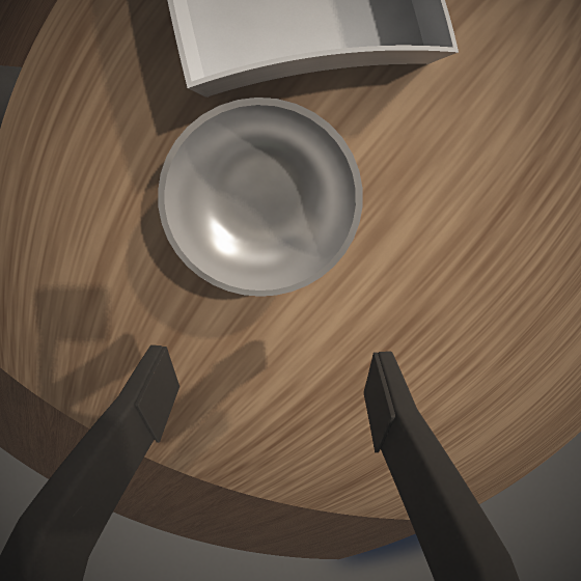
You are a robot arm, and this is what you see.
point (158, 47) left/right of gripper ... Left.
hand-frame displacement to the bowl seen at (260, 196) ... 7 millimeters left / 55 millimeters up / 59 millimeters forward.
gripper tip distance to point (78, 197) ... 143 millimeters.
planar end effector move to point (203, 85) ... 26 millimeters left / 107 millimeters up.
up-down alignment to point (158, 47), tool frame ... 137 millimeters up.
